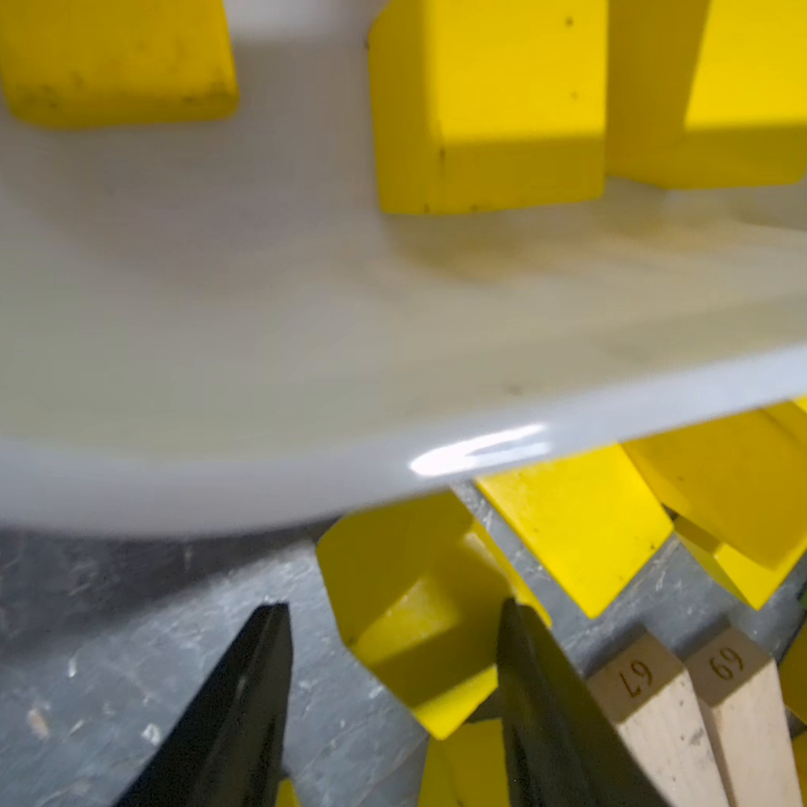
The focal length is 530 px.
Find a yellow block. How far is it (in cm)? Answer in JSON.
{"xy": [408, 576], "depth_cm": 8.5}
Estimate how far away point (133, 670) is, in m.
0.10
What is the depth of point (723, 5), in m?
0.08
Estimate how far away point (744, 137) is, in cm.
8.8
